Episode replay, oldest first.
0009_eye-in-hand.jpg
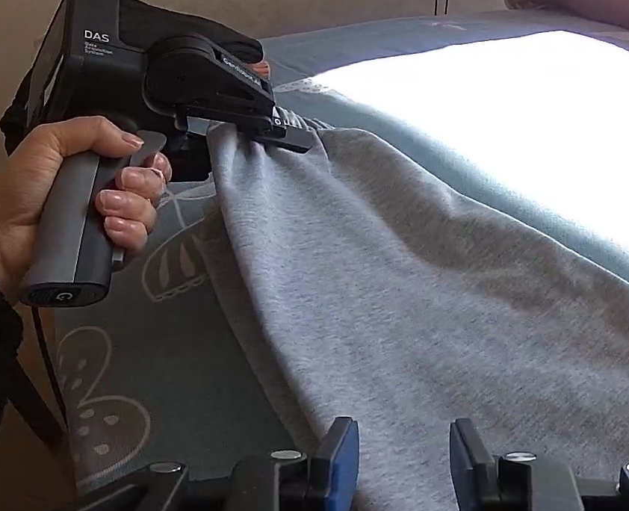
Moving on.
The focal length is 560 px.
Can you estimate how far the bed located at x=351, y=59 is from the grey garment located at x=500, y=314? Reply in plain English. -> My estimate is 0.593 m.
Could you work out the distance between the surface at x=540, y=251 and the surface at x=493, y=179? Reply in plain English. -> Looks like 0.129 m.
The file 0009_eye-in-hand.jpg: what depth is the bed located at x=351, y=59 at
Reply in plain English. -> It's about 0.786 m away.
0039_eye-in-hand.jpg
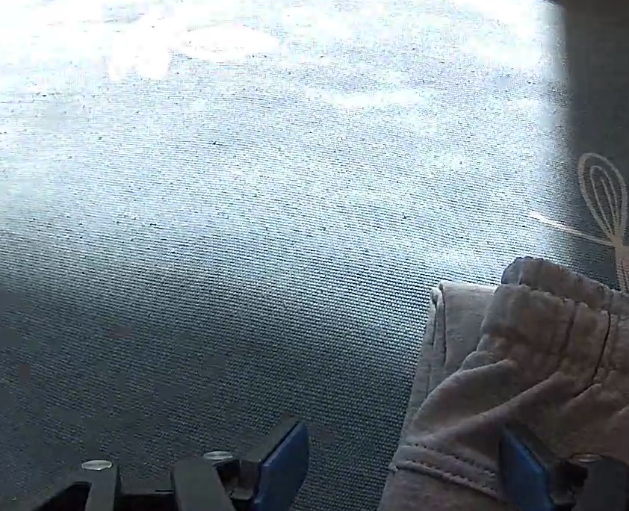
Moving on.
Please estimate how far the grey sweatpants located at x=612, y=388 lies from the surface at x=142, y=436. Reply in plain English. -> roughly 0.169 m
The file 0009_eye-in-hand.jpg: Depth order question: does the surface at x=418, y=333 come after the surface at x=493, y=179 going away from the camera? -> No
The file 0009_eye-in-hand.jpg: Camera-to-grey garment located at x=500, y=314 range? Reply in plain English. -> Maybe 0.290 m.
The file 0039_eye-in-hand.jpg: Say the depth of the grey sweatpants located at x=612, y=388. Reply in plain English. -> Estimated at 0.151 m.
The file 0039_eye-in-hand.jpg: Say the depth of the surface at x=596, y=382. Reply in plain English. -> 0.152 m or so.
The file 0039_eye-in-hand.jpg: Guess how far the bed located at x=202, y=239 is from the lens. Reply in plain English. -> About 0.245 m from the camera.
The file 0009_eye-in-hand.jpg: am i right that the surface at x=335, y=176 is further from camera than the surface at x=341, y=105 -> No
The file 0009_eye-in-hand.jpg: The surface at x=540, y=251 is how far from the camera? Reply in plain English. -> Approximately 0.318 m.
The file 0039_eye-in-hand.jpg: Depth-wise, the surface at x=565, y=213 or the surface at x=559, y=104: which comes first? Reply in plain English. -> Going with the surface at x=565, y=213.
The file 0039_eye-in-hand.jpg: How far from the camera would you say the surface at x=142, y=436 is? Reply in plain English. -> Somewhere near 0.200 m.
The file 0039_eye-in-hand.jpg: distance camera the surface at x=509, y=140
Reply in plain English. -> Somewhere near 0.261 m.
